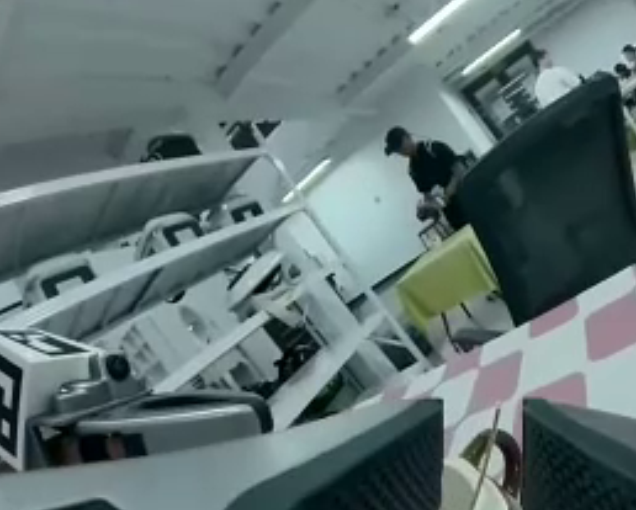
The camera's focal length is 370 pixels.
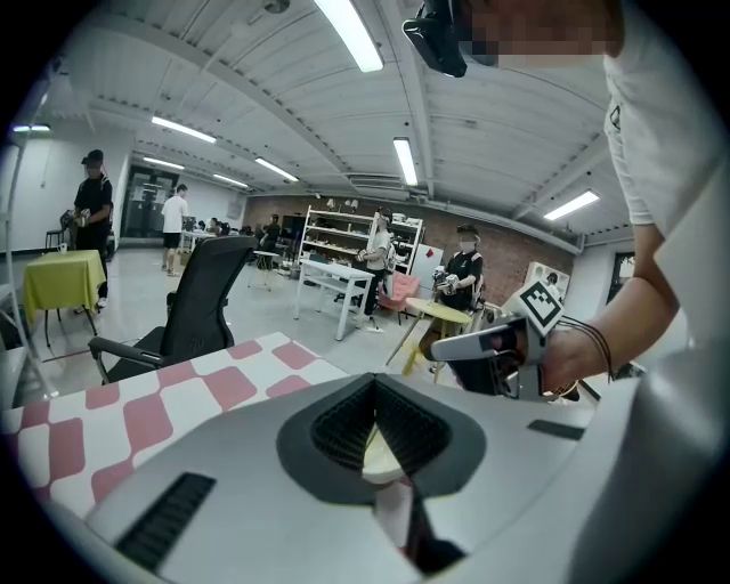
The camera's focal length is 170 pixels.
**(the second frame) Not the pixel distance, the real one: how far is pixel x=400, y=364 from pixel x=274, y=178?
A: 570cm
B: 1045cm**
A

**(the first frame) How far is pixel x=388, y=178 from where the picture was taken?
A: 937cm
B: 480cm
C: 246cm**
B

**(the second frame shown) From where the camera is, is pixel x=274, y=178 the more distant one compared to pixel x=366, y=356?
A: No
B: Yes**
B

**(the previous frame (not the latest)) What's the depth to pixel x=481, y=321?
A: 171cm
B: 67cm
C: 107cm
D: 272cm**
D

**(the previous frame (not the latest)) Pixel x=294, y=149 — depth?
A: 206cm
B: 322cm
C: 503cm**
C

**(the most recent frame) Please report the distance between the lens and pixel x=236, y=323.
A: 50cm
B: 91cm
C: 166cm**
C

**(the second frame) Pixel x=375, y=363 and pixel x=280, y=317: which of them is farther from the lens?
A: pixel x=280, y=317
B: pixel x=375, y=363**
A

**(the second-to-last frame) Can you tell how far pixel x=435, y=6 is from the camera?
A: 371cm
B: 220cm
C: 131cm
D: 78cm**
A

